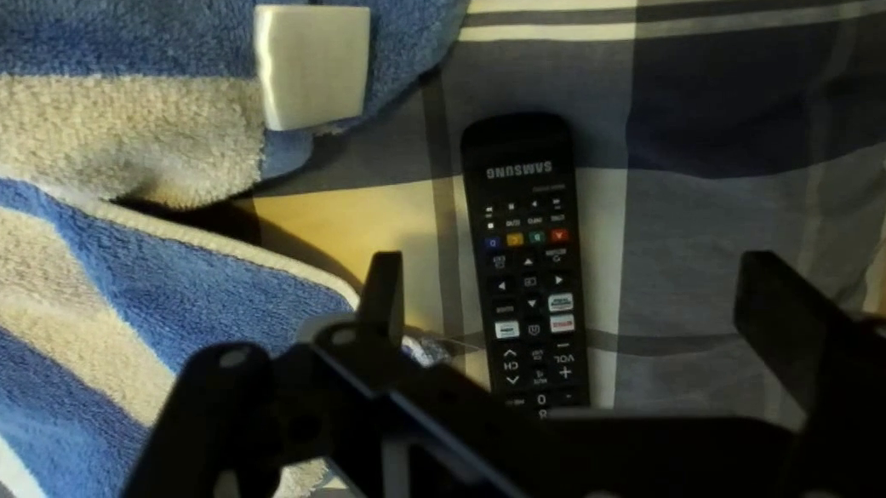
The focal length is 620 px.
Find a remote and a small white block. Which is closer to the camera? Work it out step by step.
Remote: pixel (526, 250), depth ≈ 24.9 cm
Small white block: pixel (313, 65), depth ≈ 18.6 cm
Compare the depths: 18.6 < 24.9
Closer: small white block
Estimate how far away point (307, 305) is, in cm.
25.3
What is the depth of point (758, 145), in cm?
23.4
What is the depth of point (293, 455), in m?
0.11
